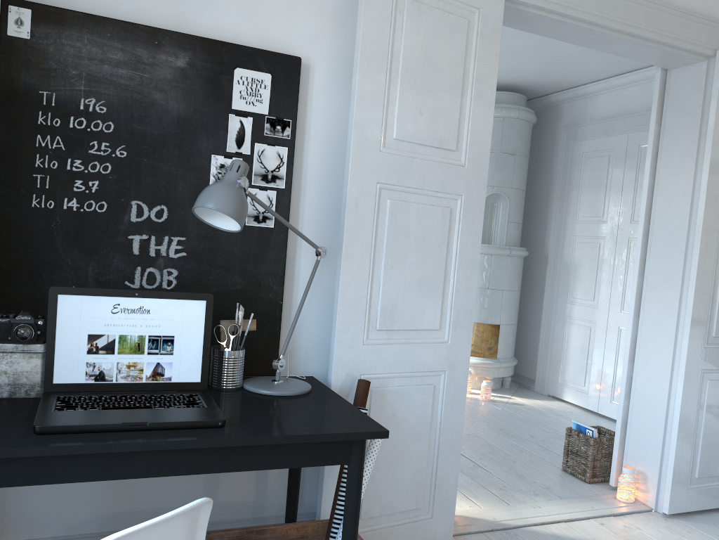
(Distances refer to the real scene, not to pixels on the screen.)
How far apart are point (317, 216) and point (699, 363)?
2.14 metres

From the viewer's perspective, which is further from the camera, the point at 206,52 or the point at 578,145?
the point at 578,145

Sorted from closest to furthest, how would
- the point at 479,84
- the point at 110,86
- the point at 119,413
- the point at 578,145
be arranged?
the point at 119,413 < the point at 110,86 < the point at 479,84 < the point at 578,145

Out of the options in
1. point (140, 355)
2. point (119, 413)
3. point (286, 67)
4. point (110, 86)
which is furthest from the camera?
point (286, 67)

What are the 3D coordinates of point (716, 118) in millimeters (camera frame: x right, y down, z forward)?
(1749, -797, 3049)

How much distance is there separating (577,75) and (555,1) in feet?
9.16

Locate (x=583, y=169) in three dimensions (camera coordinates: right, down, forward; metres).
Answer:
(1.98, -0.99, 5.51)

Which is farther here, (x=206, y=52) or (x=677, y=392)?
(x=677, y=392)

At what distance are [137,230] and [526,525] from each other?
219 cm

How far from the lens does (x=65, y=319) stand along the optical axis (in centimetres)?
172

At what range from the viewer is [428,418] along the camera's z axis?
2534 millimetres

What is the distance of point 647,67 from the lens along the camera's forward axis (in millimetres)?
4834

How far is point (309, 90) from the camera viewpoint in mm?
2325

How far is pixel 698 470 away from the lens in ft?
10.6

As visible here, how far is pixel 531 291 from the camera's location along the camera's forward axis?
613 centimetres

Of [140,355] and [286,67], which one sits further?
[286,67]

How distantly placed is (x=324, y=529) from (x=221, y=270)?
0.98 metres

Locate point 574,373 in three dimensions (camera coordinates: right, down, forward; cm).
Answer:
(189, 80, 546)

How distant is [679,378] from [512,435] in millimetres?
1491

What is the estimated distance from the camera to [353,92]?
222cm

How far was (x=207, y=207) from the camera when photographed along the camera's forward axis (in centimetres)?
169

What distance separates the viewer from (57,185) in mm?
1974

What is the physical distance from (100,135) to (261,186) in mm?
548
